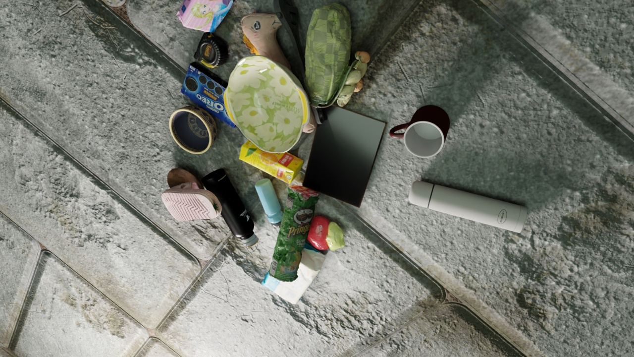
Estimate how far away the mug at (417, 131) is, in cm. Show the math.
Edge pixels: (442, 108), (408, 150)
Real size across the view ≈ 10.2 cm
Size in the image = sqrt((442 - 408)^2 + (150 - 108)^2) = 54 px
Focal length ≈ 450 px
Depth = focal length * real size / size in the image = 450 * 10.2 / 54 = 85.0 cm
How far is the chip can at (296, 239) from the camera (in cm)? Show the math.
Edge pixels: (305, 186), (283, 281)
Real size across the view ≈ 22.6 cm
Size in the image = sqrt((305 - 283)^2 + (281 - 186)^2) = 98 px
Depth = focal length * real size / size in the image = 450 * 22.6 / 98 = 103.8 cm
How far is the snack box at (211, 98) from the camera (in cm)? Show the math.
Edge pixels: (181, 88), (235, 126)
Real size across the view ≈ 14.9 cm
Size in the image = sqrt((235 - 181)^2 + (126 - 88)^2) = 66 px
Depth = focal length * real size / size in the image = 450 * 14.9 / 66 = 101.6 cm
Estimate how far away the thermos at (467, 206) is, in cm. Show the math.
Edge pixels: (410, 190), (525, 220)
Real size across the view ≈ 24.0 cm
Size in the image = sqrt((525 - 410)^2 + (220 - 190)^2) = 119 px
Depth = focal length * real size / size in the image = 450 * 24.0 / 119 = 90.8 cm
